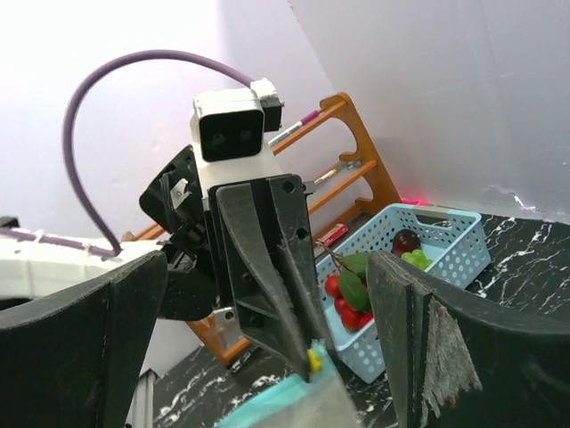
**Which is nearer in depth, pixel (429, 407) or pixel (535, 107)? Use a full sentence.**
Of pixel (429, 407) and pixel (535, 107), nearest the camera position is pixel (429, 407).

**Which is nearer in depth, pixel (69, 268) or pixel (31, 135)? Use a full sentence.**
Of pixel (69, 268) and pixel (31, 135), nearest the camera position is pixel (69, 268).

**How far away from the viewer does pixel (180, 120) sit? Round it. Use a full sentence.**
The camera sees pixel (180, 120) at a depth of 0.74 meters.

